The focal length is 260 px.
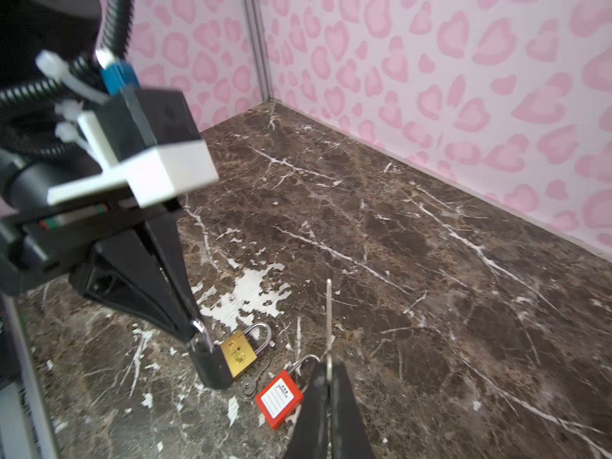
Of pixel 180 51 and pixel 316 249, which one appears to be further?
pixel 180 51

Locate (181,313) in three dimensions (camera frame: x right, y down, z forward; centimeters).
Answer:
(-8.4, 5.4, 18.4)

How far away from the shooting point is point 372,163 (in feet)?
1.99

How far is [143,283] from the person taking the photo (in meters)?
0.17

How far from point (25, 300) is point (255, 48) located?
0.77m

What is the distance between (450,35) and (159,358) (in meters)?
0.67

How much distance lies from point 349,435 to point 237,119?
2.736 ft

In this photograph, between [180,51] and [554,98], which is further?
[180,51]

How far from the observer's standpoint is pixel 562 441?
264 mm

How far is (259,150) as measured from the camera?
67.3cm

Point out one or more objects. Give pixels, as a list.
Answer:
- thin silver strip (328, 318)

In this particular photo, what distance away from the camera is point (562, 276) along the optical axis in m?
0.38

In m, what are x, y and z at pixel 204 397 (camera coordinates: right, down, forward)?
(-0.127, 0.198, 0.336)

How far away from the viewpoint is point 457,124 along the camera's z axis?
50.0cm

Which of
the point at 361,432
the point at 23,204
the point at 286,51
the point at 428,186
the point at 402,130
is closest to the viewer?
the point at 361,432

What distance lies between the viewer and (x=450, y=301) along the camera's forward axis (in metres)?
0.38

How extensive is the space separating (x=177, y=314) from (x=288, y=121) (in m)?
0.68

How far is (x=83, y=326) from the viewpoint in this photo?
41.3 centimetres
